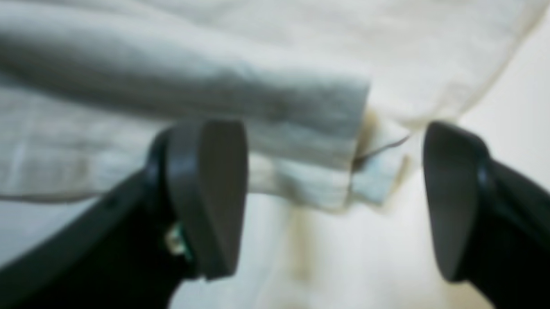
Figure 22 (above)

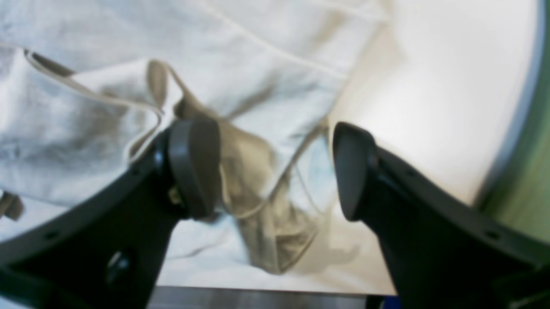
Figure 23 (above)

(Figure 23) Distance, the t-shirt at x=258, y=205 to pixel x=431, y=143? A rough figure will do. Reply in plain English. About 11 centimetres, straight-line.
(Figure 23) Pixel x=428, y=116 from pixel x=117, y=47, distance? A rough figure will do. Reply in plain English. I'd say 15 centimetres.
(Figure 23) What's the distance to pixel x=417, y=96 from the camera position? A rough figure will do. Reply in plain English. Looks like 12 centimetres.
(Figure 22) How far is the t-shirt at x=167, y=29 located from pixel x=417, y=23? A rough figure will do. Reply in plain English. 10 centimetres
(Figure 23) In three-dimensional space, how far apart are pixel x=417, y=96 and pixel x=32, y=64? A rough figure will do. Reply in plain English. About 17 centimetres.
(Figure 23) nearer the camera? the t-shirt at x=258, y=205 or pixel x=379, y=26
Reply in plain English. Pixel x=379, y=26 is in front.
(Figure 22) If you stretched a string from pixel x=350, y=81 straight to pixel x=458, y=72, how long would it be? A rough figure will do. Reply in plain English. That's roughly 6 centimetres.
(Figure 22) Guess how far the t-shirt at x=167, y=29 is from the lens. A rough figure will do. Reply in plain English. 14 centimetres or so.
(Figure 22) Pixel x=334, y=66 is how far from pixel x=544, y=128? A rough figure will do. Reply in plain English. Roughly 13 centimetres.
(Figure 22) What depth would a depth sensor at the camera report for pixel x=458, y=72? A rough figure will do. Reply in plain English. Maybe 16 centimetres.
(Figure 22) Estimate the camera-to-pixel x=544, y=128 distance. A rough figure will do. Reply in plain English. Looks like 18 centimetres.
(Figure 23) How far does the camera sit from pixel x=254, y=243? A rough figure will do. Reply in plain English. 15 centimetres, roughly.
